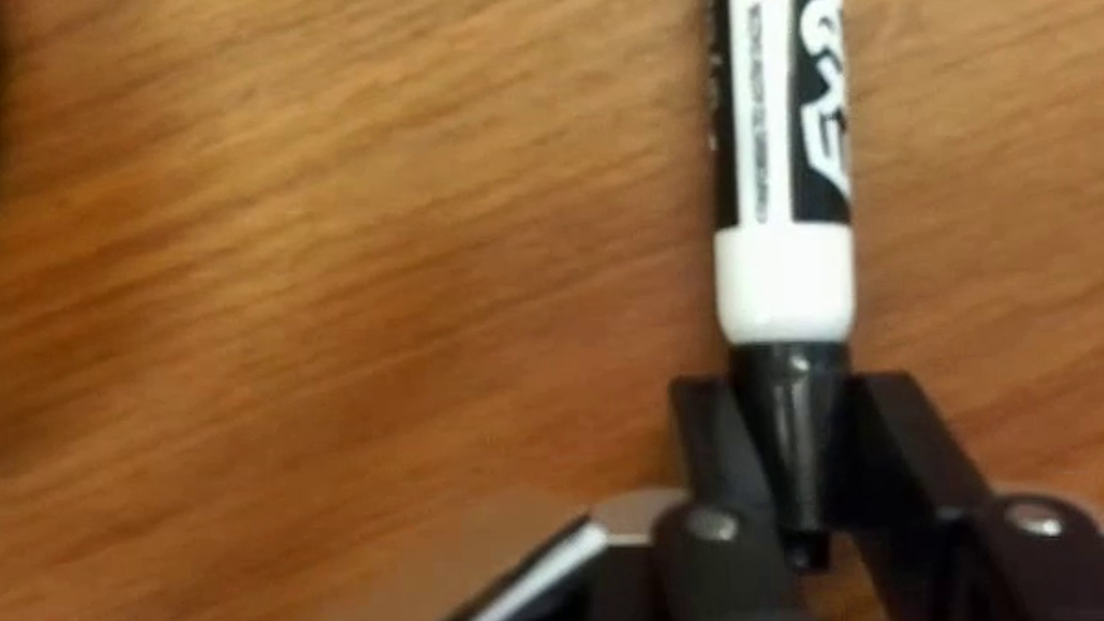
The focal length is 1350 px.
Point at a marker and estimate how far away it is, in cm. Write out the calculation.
Position in the image: (777, 144)
Edge pixels: (712, 92), (846, 87)
Size in the image = sqrt((846 - 712)^2 + (92 - 87)^2) = 134 px
Physical size: about 1.7 cm
Distance = focal length * physical size / size in the image = 1350 * 1.7 / 134 = 17.1 cm
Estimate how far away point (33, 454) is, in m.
0.196
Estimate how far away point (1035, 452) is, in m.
0.189
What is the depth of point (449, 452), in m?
0.193
